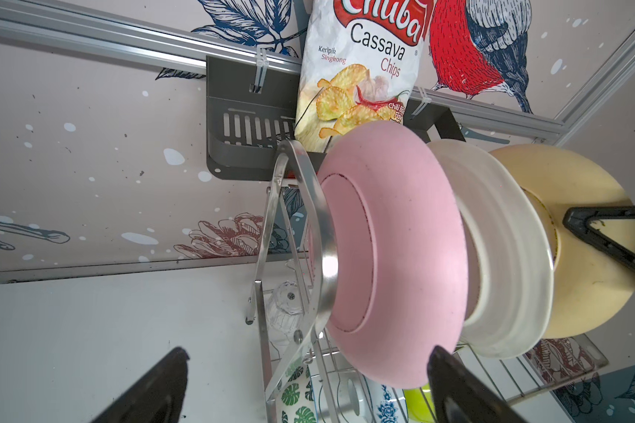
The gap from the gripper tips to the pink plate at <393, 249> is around 77mm.
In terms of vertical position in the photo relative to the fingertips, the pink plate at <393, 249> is further up.
